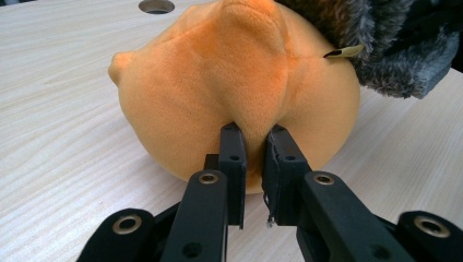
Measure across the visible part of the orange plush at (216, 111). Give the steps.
True size: about 10.4 cm
Opposite edges: (151, 153), (327, 42)
Apparent size = sqrt((327 - 151)^2 + (153 - 42)^2) = 208 px
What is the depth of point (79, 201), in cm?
15.5
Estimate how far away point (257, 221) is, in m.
0.162
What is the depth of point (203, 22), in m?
0.091
